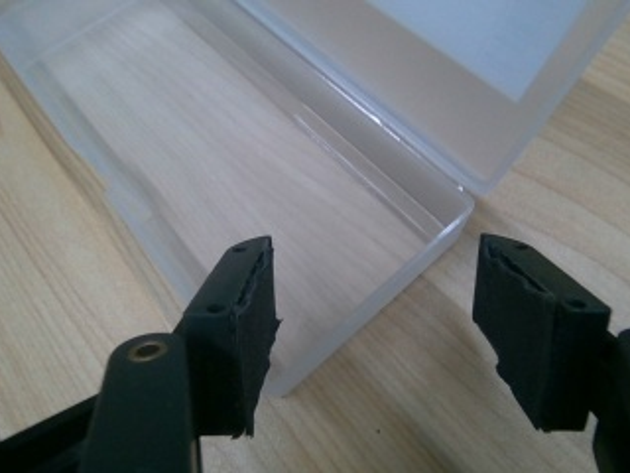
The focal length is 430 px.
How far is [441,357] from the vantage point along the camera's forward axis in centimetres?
11.1

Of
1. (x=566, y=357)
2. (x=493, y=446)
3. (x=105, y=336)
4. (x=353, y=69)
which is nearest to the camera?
(x=566, y=357)

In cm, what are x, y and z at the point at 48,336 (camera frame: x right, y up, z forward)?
(-7.7, -2.9, 12.9)

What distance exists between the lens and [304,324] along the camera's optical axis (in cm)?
12.0

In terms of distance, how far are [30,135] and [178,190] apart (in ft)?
0.217

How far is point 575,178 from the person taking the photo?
0.413 ft

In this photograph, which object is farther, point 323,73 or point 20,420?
point 323,73

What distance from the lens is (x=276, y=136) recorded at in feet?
0.483

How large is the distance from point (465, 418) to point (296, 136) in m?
0.100

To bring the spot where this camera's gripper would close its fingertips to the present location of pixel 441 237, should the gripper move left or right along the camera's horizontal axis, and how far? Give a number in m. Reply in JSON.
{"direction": "right", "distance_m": 0.020}

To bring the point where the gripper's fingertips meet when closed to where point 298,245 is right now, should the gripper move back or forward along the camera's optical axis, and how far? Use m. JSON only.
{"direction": "forward", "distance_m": 0.018}

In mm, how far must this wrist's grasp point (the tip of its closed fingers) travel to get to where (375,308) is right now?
15

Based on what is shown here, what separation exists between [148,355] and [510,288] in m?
0.062

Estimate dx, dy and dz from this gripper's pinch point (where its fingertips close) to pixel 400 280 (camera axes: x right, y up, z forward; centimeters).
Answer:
(0.9, -0.6, 0.8)

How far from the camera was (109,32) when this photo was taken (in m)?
0.180

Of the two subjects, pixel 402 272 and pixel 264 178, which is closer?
pixel 402 272

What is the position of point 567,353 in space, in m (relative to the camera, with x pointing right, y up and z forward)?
(0.040, -0.018, 0.064)

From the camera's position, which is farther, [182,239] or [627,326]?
[182,239]

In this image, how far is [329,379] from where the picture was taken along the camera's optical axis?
0.113 metres

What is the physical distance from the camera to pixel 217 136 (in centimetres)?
15.1

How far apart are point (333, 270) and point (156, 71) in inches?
4.24

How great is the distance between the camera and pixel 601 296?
111 mm

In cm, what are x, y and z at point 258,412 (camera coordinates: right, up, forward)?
(-1.4, -4.6, 11.2)

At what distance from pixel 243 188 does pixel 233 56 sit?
0.197 feet

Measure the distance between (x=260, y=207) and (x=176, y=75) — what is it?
0.069 metres

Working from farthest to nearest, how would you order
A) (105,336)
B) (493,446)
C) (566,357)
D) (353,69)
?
(353,69) > (105,336) > (493,446) > (566,357)

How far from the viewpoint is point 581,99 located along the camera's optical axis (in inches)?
5.39
